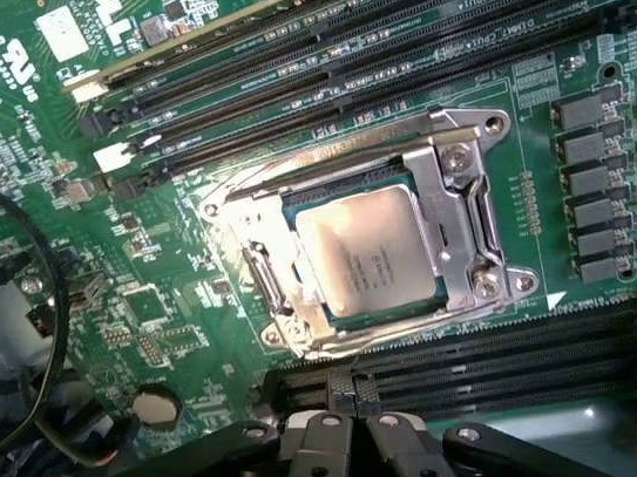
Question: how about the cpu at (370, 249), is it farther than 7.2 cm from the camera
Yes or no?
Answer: yes

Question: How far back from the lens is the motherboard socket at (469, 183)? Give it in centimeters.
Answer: 14.1 cm

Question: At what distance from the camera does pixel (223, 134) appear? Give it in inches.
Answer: 5.7 in

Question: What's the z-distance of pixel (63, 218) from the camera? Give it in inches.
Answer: 6.6 in

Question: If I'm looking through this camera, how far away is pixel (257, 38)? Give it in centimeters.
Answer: 13.1 cm

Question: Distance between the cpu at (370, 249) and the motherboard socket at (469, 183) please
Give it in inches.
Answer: 1.4 in

